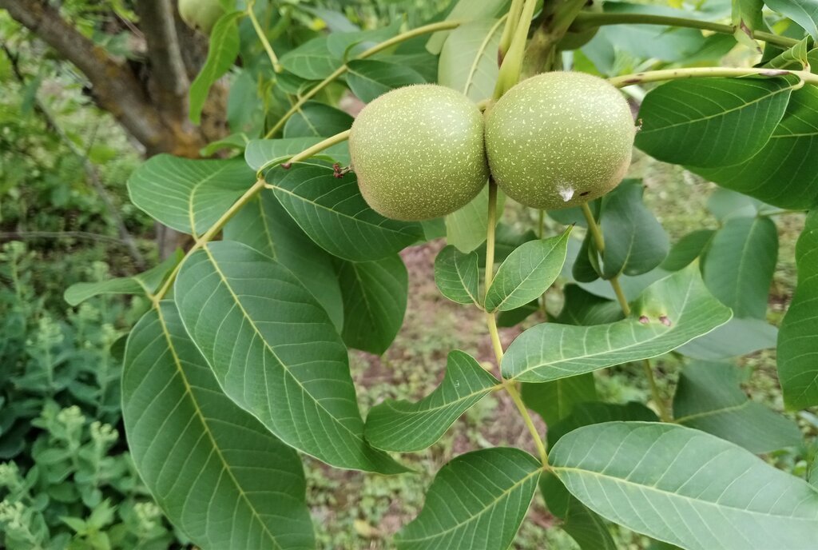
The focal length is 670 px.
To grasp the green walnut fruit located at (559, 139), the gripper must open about 4.7 cm.
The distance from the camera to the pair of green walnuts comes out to 21.7 cm.
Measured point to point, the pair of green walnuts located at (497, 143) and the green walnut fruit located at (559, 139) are 2.0 cm apart.
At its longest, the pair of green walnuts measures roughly 9.1 cm.
